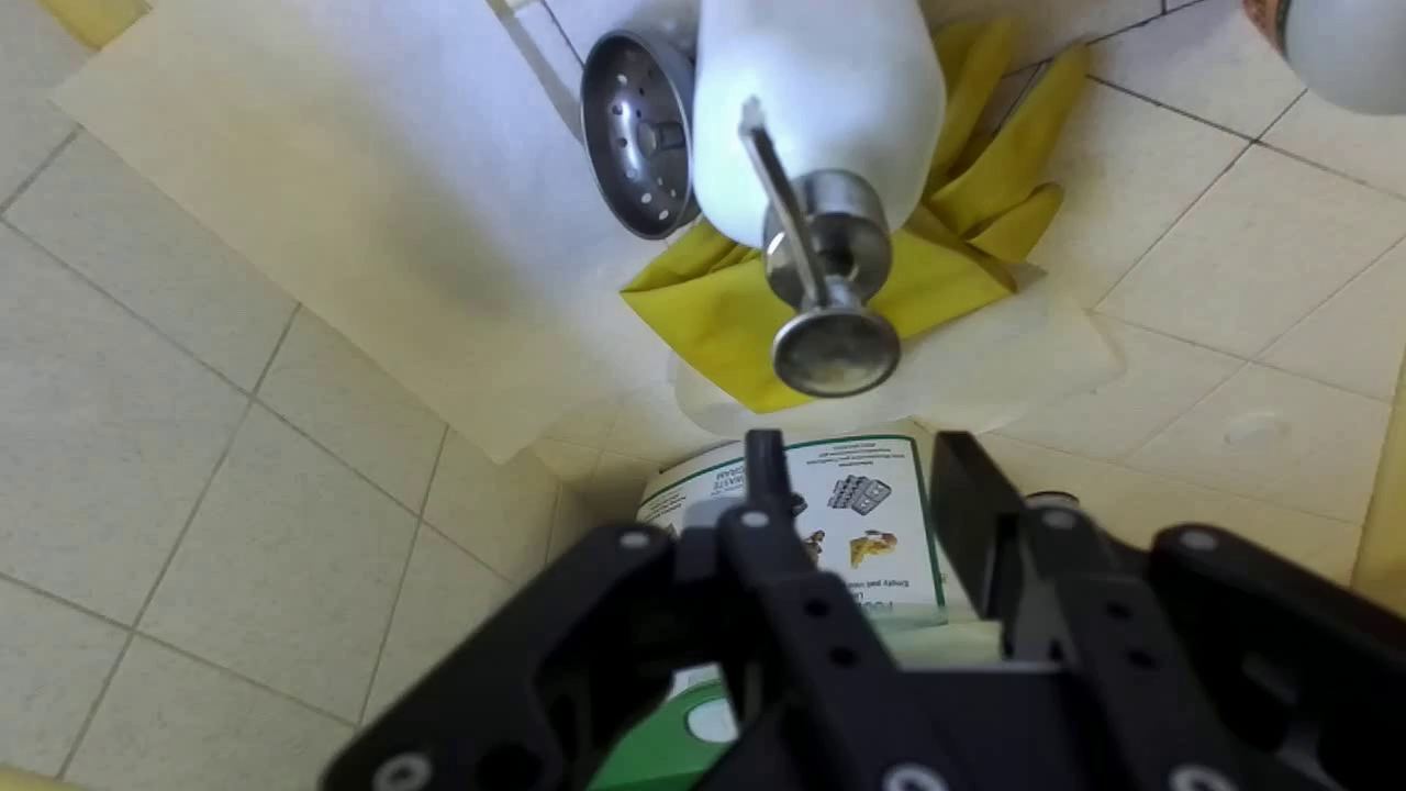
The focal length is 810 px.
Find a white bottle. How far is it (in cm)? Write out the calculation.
Location: (832, 58)
Edges: (693, 123), (940, 123)
Size in the image = 940 - 693 = 247 px
Real size ~ 6.9 cm
Depth = focal length * real size / size in the image = 810 * 6.9 / 247 = 22.6 cm
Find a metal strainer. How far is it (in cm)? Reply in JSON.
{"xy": [637, 75], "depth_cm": 32.9}
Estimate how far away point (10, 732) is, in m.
0.249
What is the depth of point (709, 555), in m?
0.124
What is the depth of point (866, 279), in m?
0.195
